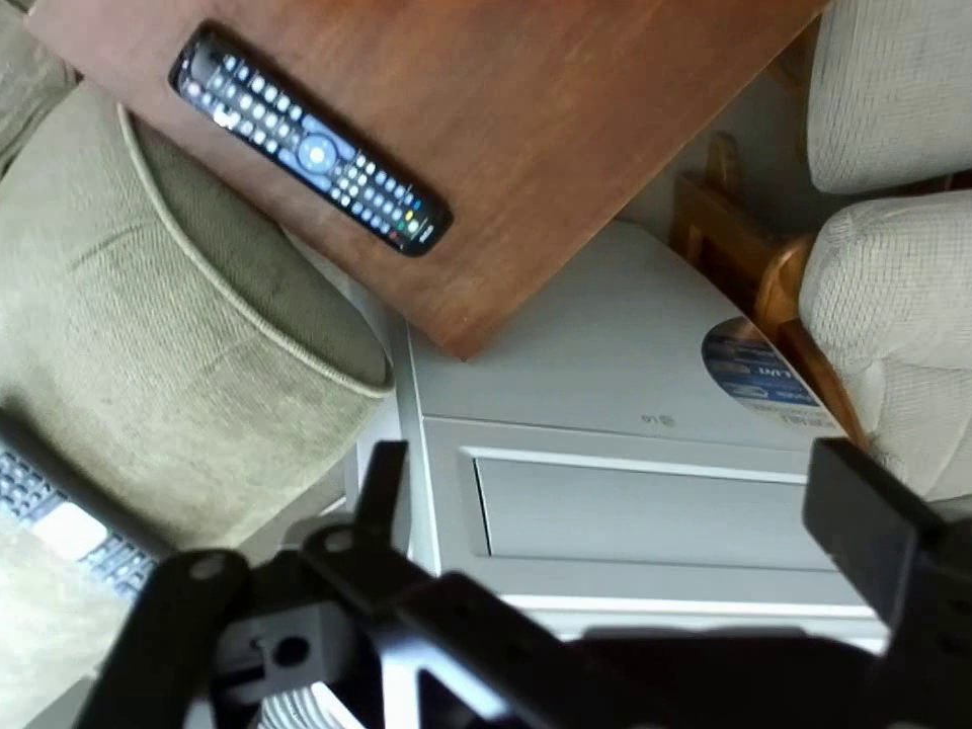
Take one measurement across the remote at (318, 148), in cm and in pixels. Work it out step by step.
True size ≈ 20.9 cm
Edge pixels: (183, 50), (439, 236)
Size in the image = √((439 − 183)² + (236 − 50)²) = 316 px
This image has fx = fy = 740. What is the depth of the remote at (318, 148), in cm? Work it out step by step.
Distance = focal length × true size / size in the image = 740 × 20.9 / 316 = 48.9 cm
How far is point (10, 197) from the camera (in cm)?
52.0
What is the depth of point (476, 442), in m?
0.573
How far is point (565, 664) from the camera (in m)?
0.080
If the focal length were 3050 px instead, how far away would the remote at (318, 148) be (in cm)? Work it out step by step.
Distance = focal length × true size / size in the image = 3050 × 20.9 / 316 = 201.7 cm
